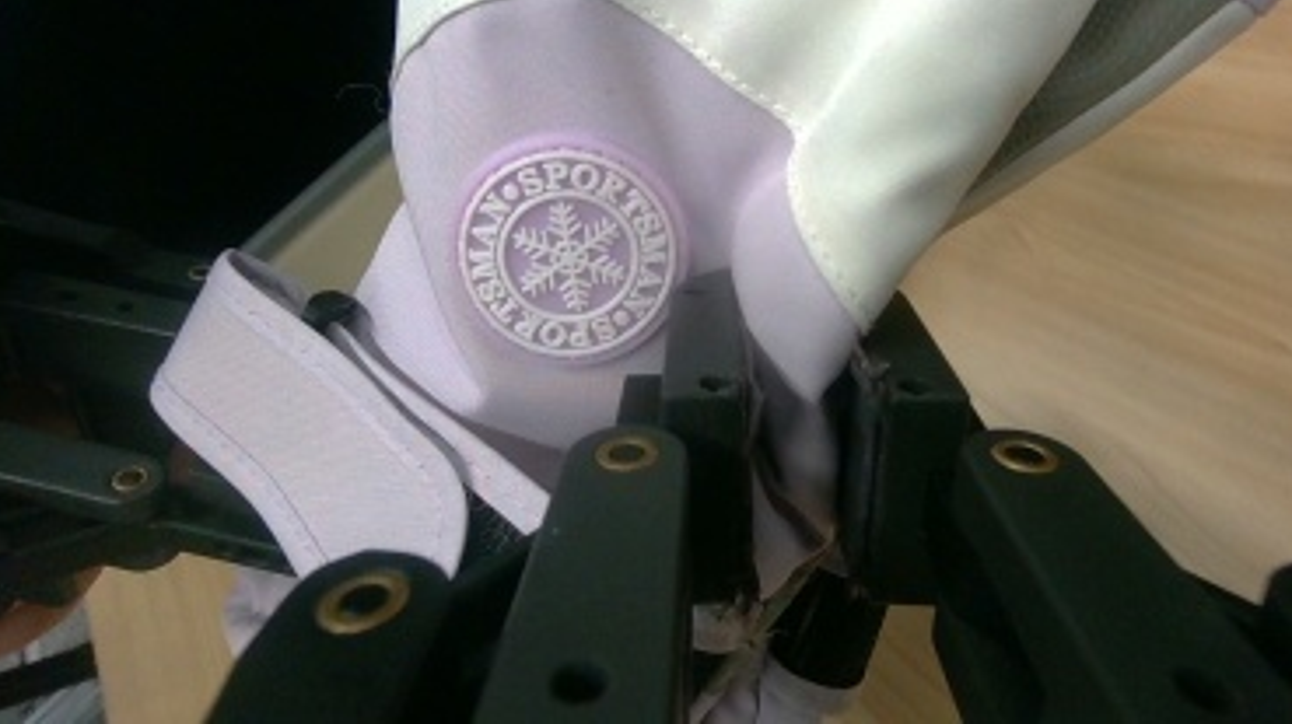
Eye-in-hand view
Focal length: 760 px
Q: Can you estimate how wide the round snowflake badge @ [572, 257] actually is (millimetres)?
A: approximately 26 millimetres
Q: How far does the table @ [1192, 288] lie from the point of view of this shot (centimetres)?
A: approximately 27.0 centimetres
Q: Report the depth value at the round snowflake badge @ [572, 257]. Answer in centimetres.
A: approximately 9.2 centimetres
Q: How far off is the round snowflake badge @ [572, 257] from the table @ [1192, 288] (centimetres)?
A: approximately 26.1 centimetres
